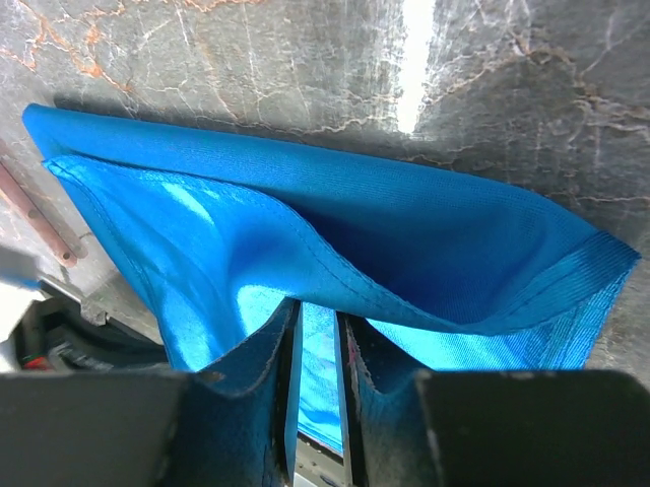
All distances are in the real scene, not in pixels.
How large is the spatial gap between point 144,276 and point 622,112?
230 mm

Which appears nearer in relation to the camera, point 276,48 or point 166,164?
point 276,48

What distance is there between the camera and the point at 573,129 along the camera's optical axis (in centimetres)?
8.2

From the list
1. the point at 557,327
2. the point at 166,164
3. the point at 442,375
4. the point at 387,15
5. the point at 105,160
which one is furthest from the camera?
the point at 105,160

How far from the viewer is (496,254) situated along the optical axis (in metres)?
0.10

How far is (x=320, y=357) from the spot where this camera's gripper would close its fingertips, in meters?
0.08

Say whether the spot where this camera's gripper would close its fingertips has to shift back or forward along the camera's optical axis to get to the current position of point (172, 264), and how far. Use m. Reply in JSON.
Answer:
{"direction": "forward", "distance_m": 0.063}

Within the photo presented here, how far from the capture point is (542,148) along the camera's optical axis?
0.09 meters

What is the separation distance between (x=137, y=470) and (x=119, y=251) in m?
0.22

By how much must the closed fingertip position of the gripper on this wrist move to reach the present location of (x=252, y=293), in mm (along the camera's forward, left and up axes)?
(24, 29, -1)

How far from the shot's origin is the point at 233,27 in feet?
0.36

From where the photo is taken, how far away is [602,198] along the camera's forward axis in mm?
88

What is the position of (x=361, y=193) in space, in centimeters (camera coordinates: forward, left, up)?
(11.3, -1.1, 1.5)

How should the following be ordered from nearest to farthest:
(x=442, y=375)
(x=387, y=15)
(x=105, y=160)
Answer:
(x=442, y=375) → (x=387, y=15) → (x=105, y=160)

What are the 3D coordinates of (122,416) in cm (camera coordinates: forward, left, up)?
(3.2, 1.6, -1.4)

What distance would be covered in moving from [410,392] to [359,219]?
8.6 cm

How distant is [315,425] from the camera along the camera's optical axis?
28.4cm

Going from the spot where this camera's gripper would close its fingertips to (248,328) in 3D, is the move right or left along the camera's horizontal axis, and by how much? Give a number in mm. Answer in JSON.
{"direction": "left", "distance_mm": 35}

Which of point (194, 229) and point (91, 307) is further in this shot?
point (91, 307)

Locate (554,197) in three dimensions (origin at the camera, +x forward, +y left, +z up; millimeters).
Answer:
(94, -55, 11)

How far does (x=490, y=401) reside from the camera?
0.03 m

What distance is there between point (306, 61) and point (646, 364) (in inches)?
4.97

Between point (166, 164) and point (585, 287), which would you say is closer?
point (585, 287)

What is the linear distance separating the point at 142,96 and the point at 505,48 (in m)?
0.13

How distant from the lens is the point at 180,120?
0.484 feet

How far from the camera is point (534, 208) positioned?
9.2cm
